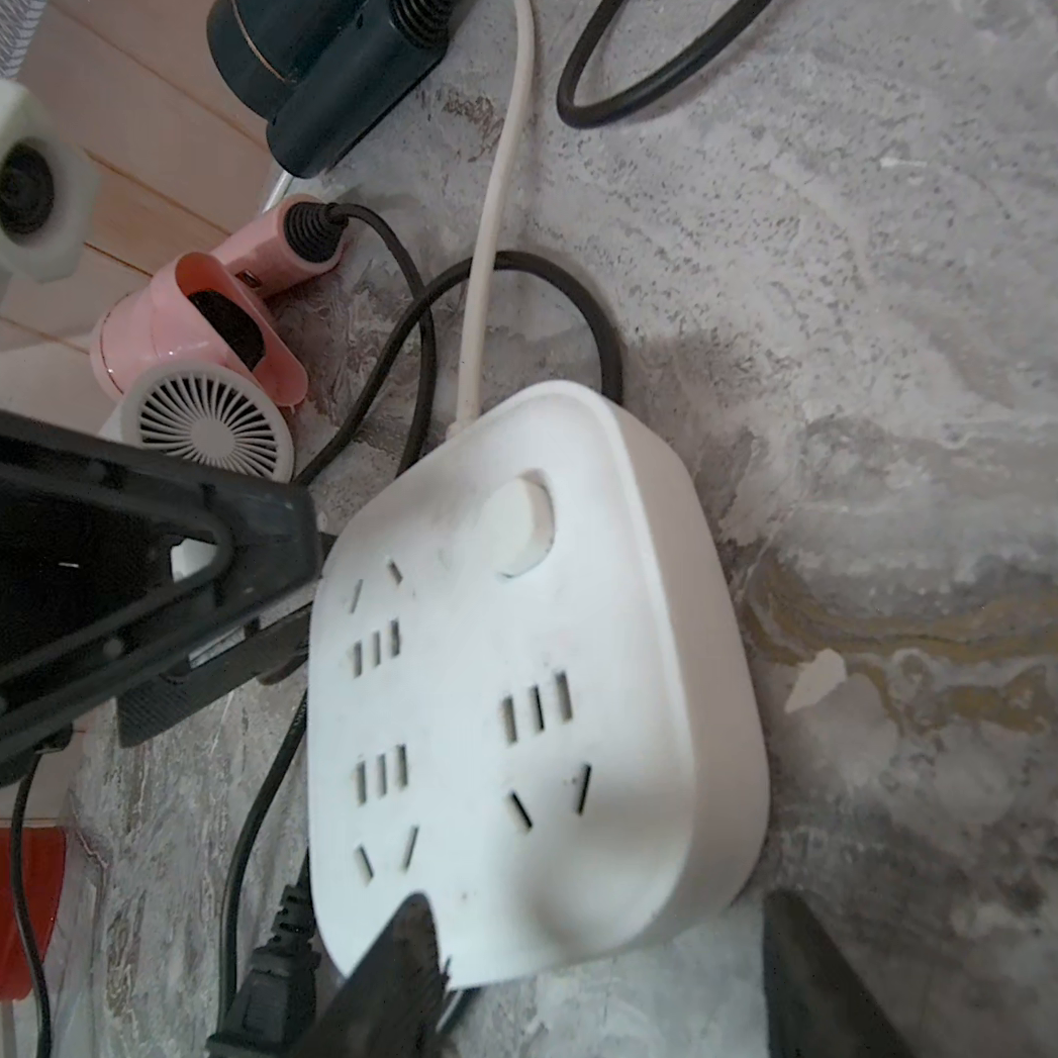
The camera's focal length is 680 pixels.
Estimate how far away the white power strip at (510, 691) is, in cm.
11.7
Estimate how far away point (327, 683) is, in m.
0.151
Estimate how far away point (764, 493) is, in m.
0.131
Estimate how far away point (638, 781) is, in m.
0.096
